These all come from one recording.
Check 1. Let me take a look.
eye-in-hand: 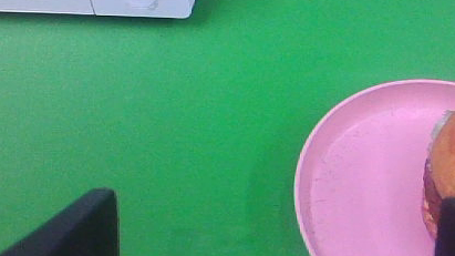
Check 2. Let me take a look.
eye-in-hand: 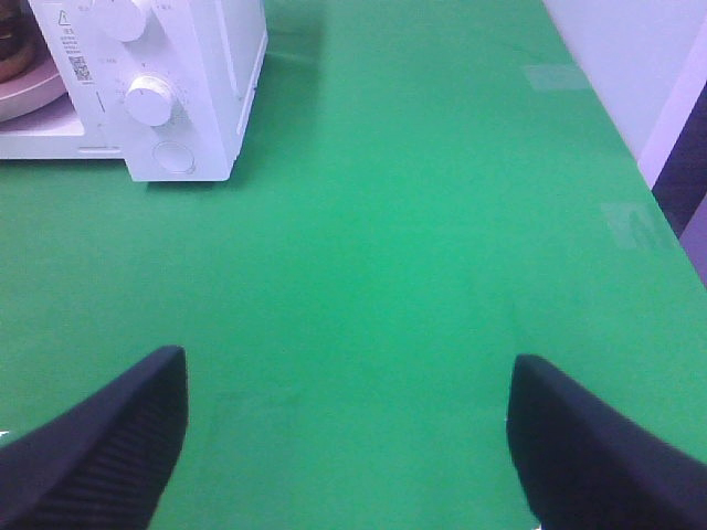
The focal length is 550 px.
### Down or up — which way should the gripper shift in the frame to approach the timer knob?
Up

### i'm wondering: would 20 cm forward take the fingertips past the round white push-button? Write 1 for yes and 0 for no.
0

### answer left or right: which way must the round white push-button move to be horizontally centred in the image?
Right

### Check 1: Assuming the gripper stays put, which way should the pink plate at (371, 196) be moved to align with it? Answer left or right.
Left

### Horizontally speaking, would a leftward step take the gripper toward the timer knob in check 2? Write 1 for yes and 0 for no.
1

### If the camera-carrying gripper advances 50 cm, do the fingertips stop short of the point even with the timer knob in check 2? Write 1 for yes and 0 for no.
0

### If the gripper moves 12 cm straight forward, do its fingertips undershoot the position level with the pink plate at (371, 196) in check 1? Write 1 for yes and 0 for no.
1

